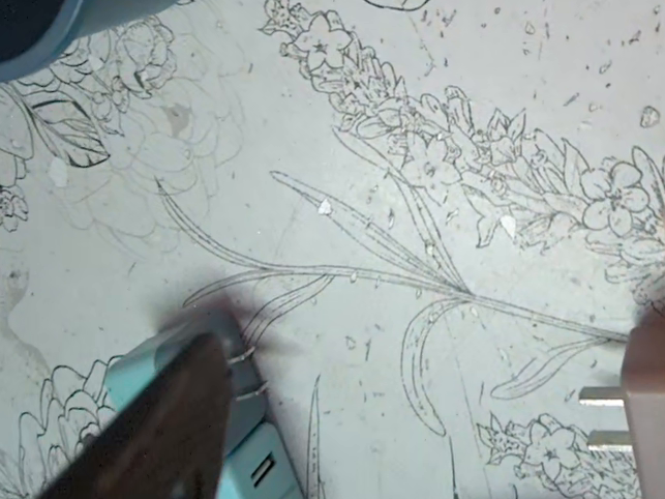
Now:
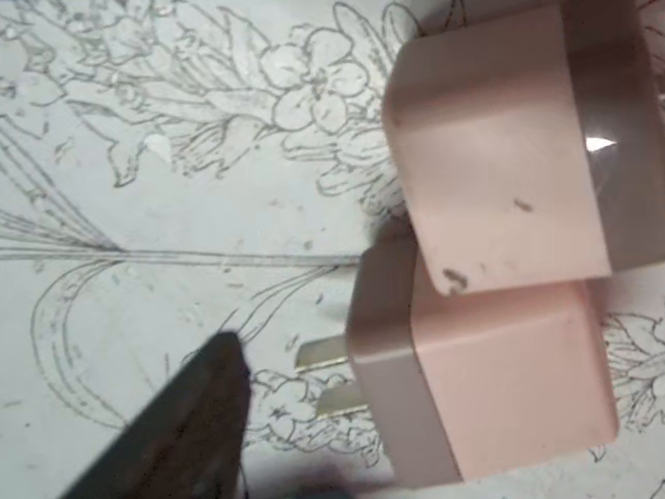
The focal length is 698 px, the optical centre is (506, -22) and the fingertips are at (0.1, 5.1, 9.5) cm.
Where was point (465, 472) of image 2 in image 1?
out of view
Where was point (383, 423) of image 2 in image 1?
[639, 457]
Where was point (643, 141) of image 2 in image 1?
out of view
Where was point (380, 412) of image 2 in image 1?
[638, 445]
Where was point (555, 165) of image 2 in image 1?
out of view
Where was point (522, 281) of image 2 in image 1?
out of view
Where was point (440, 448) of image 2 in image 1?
out of view
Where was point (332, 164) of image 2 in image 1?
[617, 259]
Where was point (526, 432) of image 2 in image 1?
out of view
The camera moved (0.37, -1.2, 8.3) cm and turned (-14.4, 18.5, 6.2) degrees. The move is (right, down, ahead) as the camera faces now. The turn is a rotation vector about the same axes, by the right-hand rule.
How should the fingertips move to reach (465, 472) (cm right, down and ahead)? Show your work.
Same point in image 1: out of view, so can't triangulate
Depth ≈ 13.9 cm
Right of the camera ≈ -0.8 cm
Down from the camera ≈ 9.2 cm
From the fingertips = (right, down, depth) - fingertips = (-0.8, 9.2, 13.9) - (0.1, 5.1, 9.5) = (-0.9, 4.1, 4.4) cm
Between the fingers? no
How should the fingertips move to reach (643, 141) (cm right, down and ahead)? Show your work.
Same point in image 1: out of view, so can't triangulate
Depth ≈ 11.2 cm
Right of the camera ≈ 2.2 cm
Down from the camera ≈ 2.4 cm
From the fingertips = (right, down, depth) - fingertips = (2.2, 2.4, 11.2) - (0.1, 5.1, 9.5) = (2.1, -2.7, 1.7) cm
Between the fingers? no
